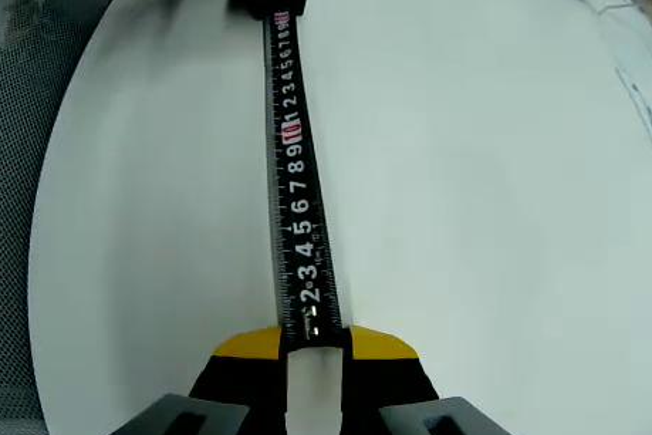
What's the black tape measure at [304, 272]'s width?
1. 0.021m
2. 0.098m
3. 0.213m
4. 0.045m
1.
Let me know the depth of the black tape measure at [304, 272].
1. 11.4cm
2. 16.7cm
1.
